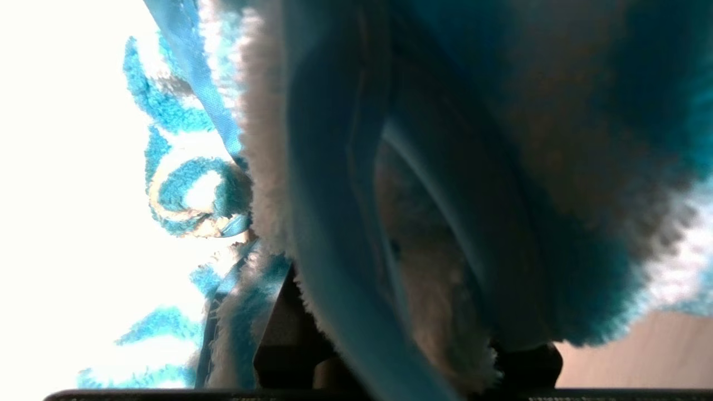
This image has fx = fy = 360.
- Figure out whether the point at (20, 351) or the point at (89, 241) is nearer the camera.
= point at (89, 241)
- Calculate the distance from the point at (20, 351) to the point at (49, 275). Report lengths in inches.
= 1.5
- How far off is the point at (57, 159) from whoever took this picture (inches)?
= 4.6
- Estimate depth: the point at (49, 277). Report lengths in inches.
= 5.4
- Compute the norm of the vector from the point at (57, 159) to the point at (57, 297). Report lengths in inches.
= 2.3
- What's the z-distance of the point at (57, 297) from the camera (inches)?
= 5.4
